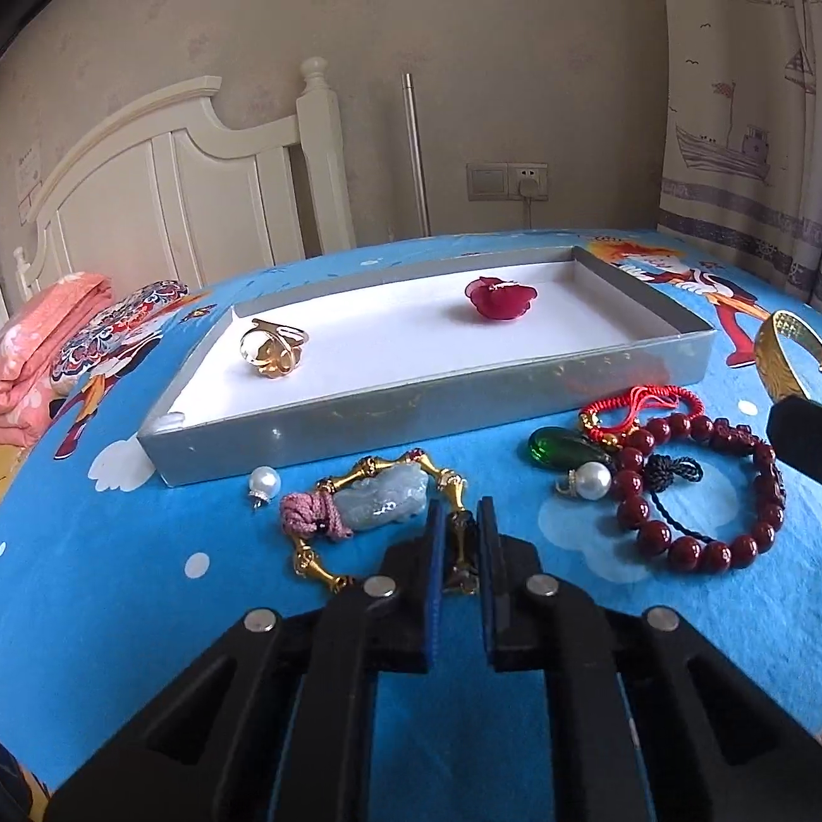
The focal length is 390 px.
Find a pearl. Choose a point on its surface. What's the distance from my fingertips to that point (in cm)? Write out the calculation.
Where the fingertips would meet: at (460, 518), depth: about 13.1 cm
Pearl: at (590, 478), depth: about 13.0 cm
Ahead = object depth - fingertip depth = 13.0 - 13.1 = -0.1 cm
Right of the fingertips: about 4.5 cm
Down from the fingertips: about -1.3 cm
Distance = sqrt(ahead^2 + right^2 + down^2) = sqrt((-0.1)^2 + 4.5^2 + (-1.3)^2) = 4.7 cm
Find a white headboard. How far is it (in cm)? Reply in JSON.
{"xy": [162, 192], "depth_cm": 64.7}
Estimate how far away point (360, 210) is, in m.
0.766
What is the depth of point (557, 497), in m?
0.138
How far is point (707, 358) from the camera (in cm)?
17.6
